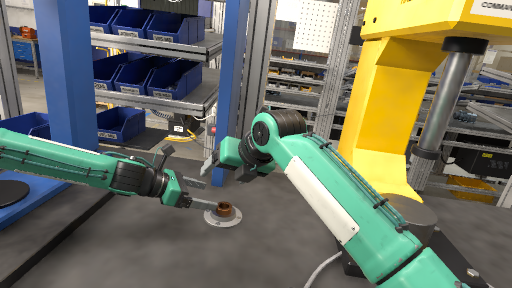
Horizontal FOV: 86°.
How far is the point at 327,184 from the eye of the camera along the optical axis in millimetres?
359

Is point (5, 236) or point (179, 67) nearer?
point (5, 236)

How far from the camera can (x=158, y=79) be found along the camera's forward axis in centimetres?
111.1

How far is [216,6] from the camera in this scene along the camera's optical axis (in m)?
2.663

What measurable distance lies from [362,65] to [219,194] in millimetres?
681

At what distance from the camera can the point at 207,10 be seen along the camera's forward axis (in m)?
4.586

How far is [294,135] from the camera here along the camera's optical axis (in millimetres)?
422

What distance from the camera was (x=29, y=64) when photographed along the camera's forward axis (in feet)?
22.358

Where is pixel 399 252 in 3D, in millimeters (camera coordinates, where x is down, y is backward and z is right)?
(119, -302, 158)

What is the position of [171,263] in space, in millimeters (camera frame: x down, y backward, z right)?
(268, -615, -190)

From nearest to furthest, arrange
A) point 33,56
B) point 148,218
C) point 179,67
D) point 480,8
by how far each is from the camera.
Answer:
point 480,8 < point 148,218 < point 179,67 < point 33,56

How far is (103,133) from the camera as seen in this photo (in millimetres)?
1252

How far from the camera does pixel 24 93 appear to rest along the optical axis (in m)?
5.095

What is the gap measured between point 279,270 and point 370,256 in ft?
1.210

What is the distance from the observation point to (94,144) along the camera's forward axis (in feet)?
3.101

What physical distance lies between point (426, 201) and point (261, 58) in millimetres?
834

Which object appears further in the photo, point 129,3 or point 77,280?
point 129,3

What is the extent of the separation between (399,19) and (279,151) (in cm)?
52.1

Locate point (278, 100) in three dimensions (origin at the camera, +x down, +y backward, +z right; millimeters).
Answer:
(-499, -3142, 258)

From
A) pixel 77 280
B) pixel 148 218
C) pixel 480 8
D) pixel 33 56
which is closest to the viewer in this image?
pixel 480 8

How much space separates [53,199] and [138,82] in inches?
25.15

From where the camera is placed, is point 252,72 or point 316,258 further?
point 252,72

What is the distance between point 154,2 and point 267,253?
64.934 feet
